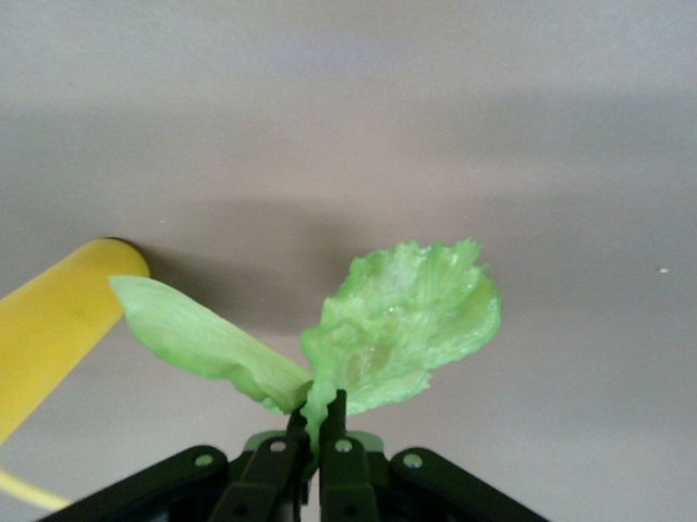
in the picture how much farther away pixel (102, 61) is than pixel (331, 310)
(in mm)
Approximately 62 mm
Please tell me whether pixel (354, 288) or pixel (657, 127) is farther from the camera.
Pixel (657, 127)
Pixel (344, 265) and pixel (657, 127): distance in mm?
Approximately 190 mm
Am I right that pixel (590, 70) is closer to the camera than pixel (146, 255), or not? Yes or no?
Yes
